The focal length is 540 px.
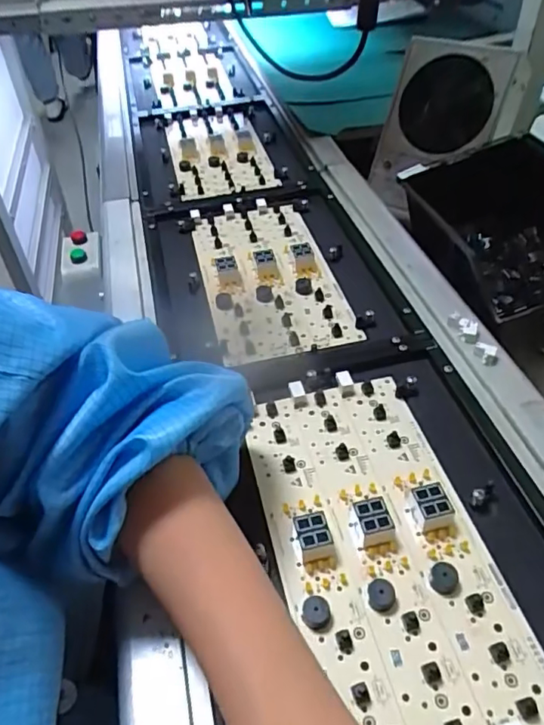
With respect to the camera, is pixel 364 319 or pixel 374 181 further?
pixel 374 181

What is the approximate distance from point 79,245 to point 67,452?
1.380 ft

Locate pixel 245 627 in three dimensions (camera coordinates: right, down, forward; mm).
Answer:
(-12, 121, 248)

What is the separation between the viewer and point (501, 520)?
36.6 centimetres

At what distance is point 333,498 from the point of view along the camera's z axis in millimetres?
380

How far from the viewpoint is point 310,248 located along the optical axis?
581 mm

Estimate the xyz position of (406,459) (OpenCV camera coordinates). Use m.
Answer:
(0.099, 0.072, 0.402)

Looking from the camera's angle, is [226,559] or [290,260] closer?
[226,559]

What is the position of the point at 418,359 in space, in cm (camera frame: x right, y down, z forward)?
(12.6, -0.3, 46.7)

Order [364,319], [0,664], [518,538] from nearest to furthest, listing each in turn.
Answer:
1. [0,664]
2. [518,538]
3. [364,319]

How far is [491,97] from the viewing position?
676 mm

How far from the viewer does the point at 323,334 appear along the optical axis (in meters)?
0.50

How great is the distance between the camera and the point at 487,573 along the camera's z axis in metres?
0.34

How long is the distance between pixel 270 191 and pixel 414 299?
0.884 feet

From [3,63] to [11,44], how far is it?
0.09 m

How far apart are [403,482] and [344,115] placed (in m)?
0.84

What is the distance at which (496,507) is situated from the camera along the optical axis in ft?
1.22

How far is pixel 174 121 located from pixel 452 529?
0.77m

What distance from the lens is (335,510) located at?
0.38m

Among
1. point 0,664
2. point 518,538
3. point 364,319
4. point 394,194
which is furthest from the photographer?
point 394,194

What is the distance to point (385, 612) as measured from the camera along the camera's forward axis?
0.33m

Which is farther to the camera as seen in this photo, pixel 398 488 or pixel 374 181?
pixel 374 181

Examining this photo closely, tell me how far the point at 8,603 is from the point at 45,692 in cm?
4.5
